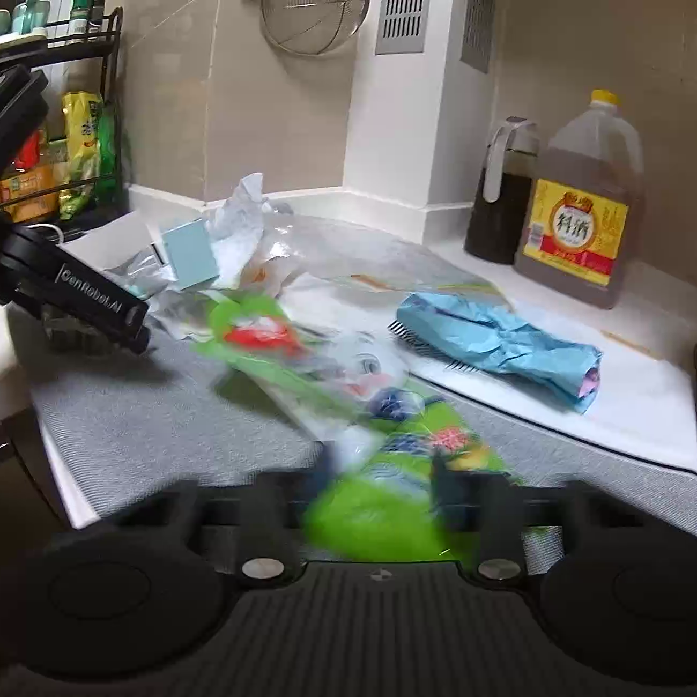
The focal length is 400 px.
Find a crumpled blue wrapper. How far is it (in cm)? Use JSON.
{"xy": [499, 338], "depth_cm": 23.5}
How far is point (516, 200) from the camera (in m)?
0.451
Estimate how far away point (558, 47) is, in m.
0.398
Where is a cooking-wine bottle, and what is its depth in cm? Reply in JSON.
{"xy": [579, 209], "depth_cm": 38.4}
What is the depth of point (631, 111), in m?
0.379
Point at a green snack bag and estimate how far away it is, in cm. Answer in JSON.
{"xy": [386, 483], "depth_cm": 10.9}
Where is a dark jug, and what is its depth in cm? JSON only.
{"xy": [499, 193], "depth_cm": 44.5}
